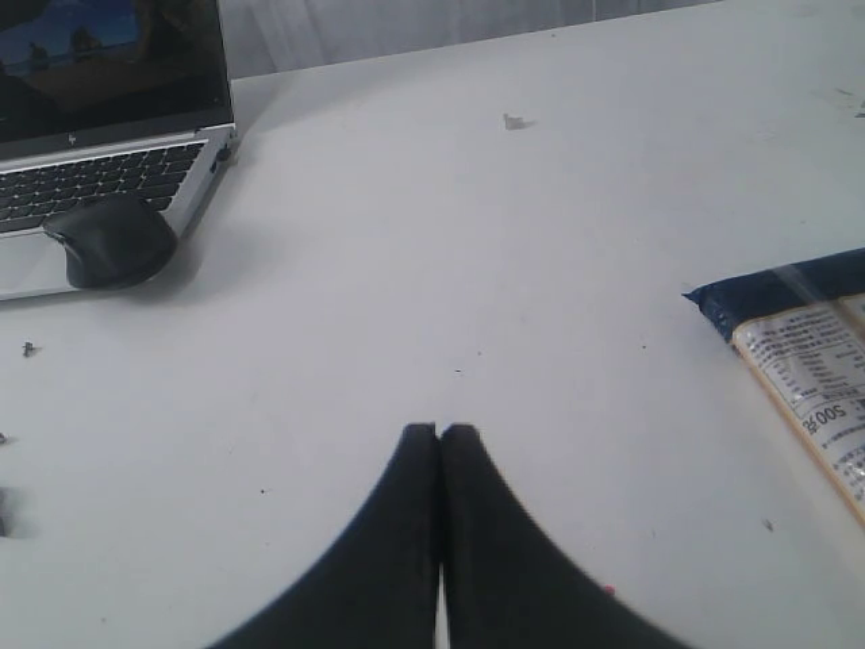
<question>Express the location of the long packet relative to the camera as a 3D vector in centimetres, with the axes being x forward, y left, z up.</question>
<answer>[29.3, -15.7, -1.0]</answer>
<question>In the camera's frame, with x forward, y left, z up, what is the (x, y, z) position of the black mouse in centimetres?</question>
<answer>[40.4, 18.8, 3.1]</answer>
